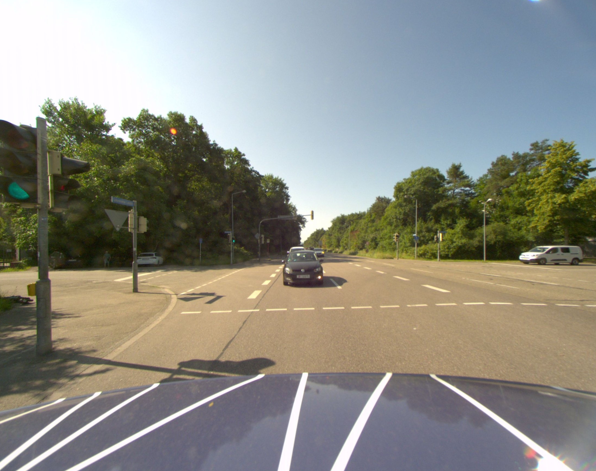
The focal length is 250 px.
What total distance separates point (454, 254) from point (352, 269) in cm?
2251

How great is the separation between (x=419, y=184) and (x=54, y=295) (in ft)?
172

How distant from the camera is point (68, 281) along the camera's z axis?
45.8 ft

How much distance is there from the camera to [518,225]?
107 ft

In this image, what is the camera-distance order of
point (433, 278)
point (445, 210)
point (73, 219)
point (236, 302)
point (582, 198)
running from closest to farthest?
point (236, 302) < point (433, 278) < point (73, 219) < point (582, 198) < point (445, 210)

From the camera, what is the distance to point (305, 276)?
374 inches

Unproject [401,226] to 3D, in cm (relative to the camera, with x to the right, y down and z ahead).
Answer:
(1933, -154, 4569)

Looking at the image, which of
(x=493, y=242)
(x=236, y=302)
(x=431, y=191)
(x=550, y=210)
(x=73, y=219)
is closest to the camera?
(x=236, y=302)

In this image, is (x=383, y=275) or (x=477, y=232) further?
(x=477, y=232)

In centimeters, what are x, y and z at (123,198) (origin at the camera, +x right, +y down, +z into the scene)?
(-1393, -288, 2047)

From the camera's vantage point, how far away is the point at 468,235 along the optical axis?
105 ft

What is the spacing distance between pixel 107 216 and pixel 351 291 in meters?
8.98

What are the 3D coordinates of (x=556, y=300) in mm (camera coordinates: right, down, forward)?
(7695, 1954, 7043)

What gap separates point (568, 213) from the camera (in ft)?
82.9

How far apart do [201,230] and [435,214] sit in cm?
4298

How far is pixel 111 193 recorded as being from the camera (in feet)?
69.3

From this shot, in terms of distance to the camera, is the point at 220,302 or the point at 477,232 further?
the point at 477,232

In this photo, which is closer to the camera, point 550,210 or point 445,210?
point 550,210

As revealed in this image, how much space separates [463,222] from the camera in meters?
32.5

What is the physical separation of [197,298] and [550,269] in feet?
83.3

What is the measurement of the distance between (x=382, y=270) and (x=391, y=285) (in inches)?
269

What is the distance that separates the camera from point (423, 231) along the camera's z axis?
42.3 metres

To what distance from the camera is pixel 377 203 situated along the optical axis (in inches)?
2364
